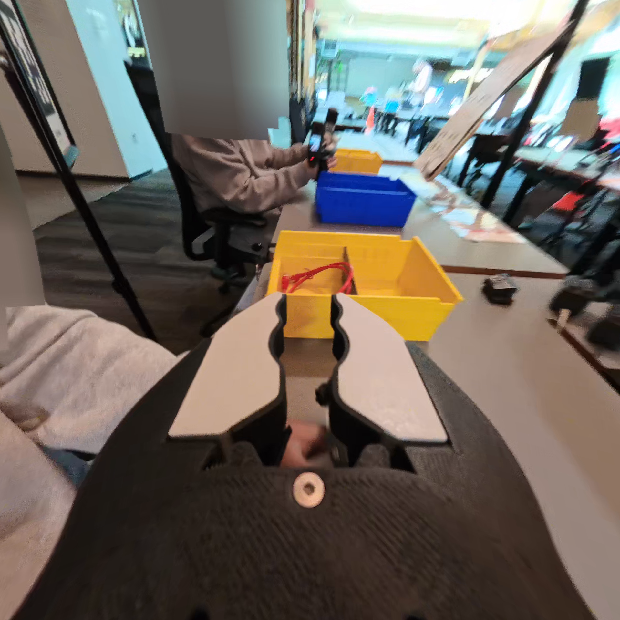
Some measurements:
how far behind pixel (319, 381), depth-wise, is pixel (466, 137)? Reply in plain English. Close to 0.448 m.
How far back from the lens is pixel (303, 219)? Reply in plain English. About 0.831 m.
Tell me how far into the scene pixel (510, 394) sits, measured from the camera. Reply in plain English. It's roughly 0.378 m from the lens.
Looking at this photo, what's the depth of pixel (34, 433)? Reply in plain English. It's roughly 0.263 m from the lens.
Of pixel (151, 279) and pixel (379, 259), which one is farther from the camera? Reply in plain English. Pixel (151, 279), I'd say.
